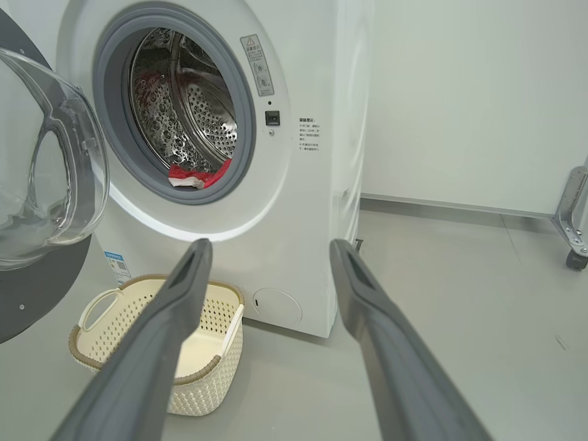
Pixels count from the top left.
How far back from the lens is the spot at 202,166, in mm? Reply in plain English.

Its depth is about 640 mm.

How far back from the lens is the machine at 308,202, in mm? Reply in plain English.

Its depth is about 482 mm.

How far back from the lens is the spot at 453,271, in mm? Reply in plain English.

Its depth is about 861 mm.

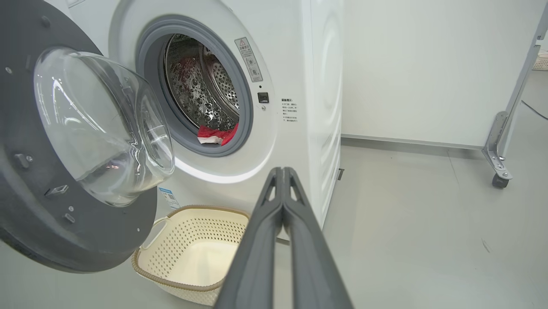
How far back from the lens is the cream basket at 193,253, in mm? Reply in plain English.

Its depth is about 666 mm.

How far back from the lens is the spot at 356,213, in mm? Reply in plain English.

Its depth is about 732 mm.

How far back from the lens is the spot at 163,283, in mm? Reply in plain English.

Its depth is about 472 mm.

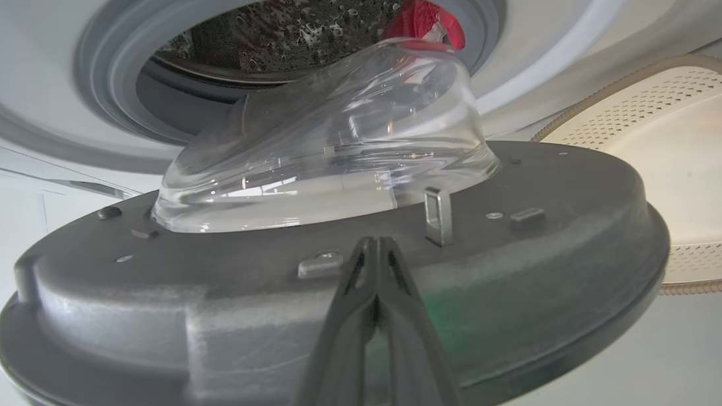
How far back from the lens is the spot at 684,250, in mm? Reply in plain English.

Its depth is about 380 mm.

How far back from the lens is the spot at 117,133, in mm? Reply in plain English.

Its depth is about 295 mm.

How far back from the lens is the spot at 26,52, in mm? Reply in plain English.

Its depth is about 186 mm.

